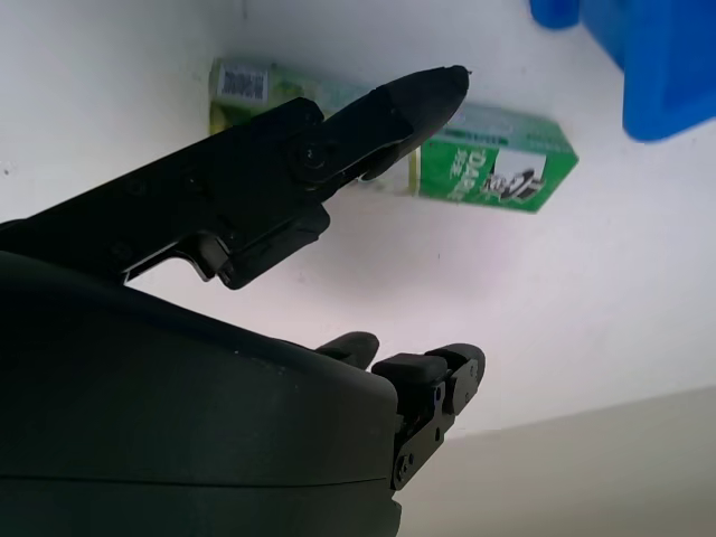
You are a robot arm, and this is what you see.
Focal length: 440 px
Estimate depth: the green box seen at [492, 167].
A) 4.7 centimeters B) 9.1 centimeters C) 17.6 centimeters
C)
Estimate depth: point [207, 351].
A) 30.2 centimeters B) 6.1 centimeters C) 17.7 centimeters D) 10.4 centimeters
B)
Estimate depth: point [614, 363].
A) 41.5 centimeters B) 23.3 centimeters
A)
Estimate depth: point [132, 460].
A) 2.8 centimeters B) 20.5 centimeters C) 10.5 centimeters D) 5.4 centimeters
D)
